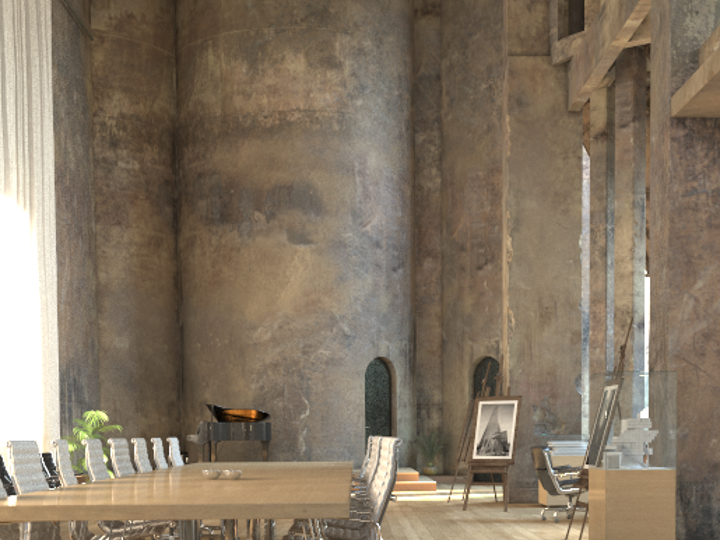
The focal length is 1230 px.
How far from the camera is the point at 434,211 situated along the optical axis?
27.0 metres

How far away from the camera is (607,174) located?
19.5 metres

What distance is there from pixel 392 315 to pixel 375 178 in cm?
275

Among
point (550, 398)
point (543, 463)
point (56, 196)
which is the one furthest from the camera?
point (56, 196)

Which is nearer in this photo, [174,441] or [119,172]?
[174,441]

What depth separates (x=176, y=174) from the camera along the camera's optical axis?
1060 inches

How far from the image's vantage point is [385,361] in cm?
2560

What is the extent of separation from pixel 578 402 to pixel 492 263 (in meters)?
7.63

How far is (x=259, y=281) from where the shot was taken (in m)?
24.9

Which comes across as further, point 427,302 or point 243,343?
point 427,302

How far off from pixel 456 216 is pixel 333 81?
3684mm

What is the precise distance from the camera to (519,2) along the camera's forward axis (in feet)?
62.1

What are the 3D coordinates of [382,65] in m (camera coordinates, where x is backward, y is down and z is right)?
(-26.13, -4.03, 0.46)

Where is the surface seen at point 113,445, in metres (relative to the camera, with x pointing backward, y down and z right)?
(-8.88, 1.26, -1.79)

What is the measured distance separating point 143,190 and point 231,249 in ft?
7.54

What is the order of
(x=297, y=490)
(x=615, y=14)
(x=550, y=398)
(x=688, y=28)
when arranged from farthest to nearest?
(x=550, y=398)
(x=615, y=14)
(x=688, y=28)
(x=297, y=490)

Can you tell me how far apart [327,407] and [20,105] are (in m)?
8.60

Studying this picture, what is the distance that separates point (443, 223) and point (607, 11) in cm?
1119

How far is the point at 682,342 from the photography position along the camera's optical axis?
1123cm

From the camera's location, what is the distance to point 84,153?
24.5 m

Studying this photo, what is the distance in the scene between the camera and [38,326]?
1933 centimetres

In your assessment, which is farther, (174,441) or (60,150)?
(60,150)

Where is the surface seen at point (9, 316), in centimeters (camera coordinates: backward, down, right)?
(-1796, 68, -505)
